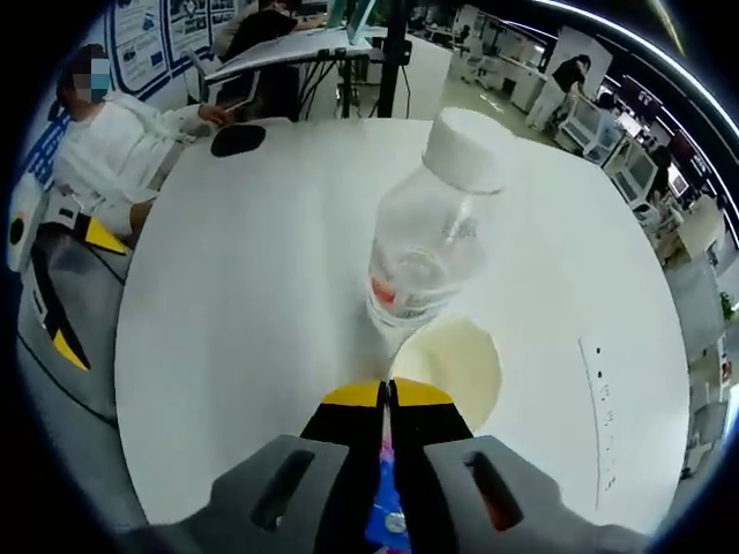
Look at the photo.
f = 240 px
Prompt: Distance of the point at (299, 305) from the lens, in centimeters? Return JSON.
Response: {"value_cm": 21.4}

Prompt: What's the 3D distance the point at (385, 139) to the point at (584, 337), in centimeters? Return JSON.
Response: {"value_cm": 42.2}

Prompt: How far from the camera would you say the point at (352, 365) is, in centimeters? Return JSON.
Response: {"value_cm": 19.4}

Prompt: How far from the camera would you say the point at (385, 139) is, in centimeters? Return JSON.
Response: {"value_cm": 36.0}

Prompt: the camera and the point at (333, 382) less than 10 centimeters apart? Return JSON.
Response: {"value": false}

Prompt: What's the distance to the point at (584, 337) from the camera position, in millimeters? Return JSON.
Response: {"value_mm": 227}

